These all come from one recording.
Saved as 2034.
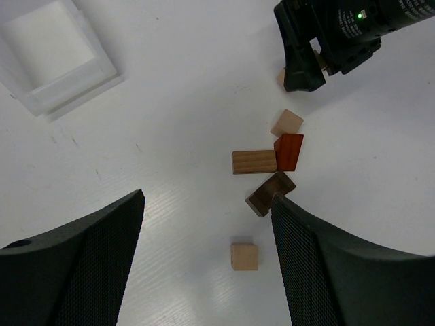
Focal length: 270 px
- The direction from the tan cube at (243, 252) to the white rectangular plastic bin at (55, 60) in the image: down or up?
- Up.
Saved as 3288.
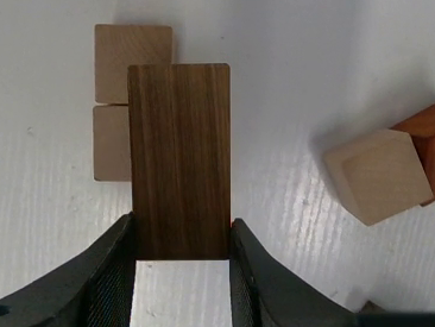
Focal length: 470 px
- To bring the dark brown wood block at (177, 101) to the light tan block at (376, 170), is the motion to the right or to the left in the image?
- Right.
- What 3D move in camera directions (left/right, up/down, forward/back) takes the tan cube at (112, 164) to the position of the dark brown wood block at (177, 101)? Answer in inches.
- 1.1 inches to the right, 0.7 inches up and 1.8 inches back.
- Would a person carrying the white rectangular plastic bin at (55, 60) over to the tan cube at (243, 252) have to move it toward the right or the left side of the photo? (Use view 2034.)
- Right.
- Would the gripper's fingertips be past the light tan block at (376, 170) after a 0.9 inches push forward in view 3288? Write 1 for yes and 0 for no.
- 0
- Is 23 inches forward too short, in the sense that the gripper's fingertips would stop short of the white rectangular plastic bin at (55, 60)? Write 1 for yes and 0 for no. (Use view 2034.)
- 0
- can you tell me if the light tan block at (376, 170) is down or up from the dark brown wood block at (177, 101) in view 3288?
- Down.
